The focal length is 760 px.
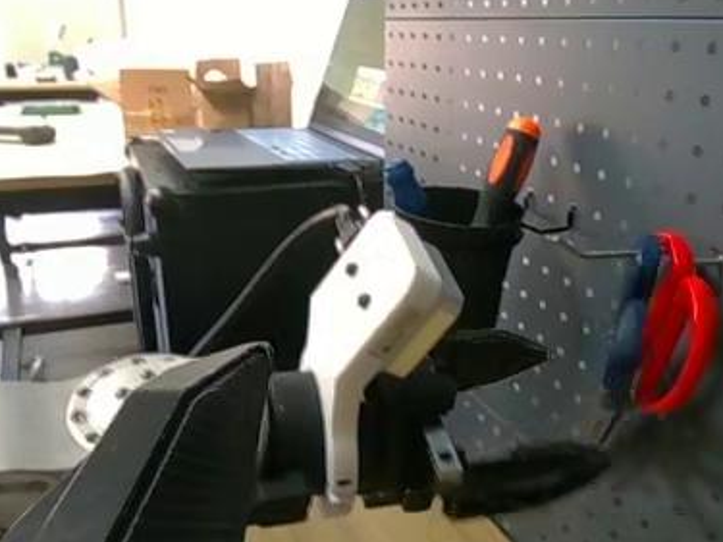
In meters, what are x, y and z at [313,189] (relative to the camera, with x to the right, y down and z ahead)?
(-0.057, -0.098, 0.948)

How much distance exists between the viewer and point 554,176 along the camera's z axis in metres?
0.46

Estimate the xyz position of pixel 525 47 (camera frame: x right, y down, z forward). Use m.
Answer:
(0.104, -0.142, 0.478)

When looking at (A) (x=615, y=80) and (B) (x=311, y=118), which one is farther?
(B) (x=311, y=118)

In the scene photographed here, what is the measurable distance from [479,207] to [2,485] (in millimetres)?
292

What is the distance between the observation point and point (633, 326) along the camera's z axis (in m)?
0.36

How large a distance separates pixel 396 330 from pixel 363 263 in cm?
3.0

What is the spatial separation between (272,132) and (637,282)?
0.90m

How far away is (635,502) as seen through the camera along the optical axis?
1.368ft

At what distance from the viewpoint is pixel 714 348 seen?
346 millimetres

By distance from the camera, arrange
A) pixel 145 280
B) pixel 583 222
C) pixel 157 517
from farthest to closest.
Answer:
pixel 145 280 → pixel 583 222 → pixel 157 517

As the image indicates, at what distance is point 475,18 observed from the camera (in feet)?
1.75

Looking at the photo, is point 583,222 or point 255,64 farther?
point 255,64

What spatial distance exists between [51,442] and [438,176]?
1.347 feet

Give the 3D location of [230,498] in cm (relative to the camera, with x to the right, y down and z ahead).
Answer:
(-1.5, 2.6, 8.9)

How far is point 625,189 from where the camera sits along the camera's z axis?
0.40m

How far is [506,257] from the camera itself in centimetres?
43.2

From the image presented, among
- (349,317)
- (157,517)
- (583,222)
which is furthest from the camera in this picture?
(583,222)

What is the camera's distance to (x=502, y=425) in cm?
55.4

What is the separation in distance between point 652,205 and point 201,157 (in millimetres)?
735

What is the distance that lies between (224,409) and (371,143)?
3.234 ft

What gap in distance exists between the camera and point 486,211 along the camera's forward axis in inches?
17.43

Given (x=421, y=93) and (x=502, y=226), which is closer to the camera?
(x=502, y=226)
